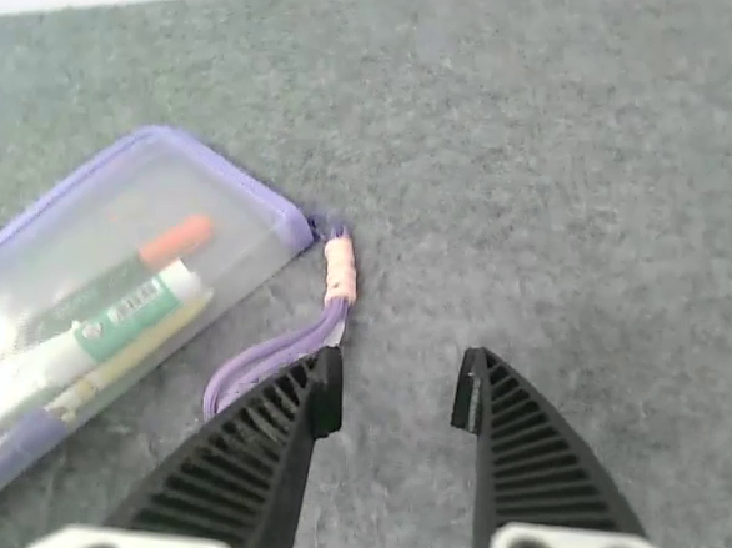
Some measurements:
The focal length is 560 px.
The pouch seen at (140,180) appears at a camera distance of 37.1 centimeters.
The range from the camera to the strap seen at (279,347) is 29.6 centimeters.
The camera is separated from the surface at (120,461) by 27.5 centimeters.
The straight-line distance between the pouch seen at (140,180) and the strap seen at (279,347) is 16.0 centimeters.
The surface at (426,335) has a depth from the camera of 29.3 centimeters.
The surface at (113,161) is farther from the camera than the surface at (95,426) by 9.8 centimeters.
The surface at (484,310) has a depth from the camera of 29.7 centimeters.
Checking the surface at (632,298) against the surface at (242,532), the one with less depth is the surface at (242,532).
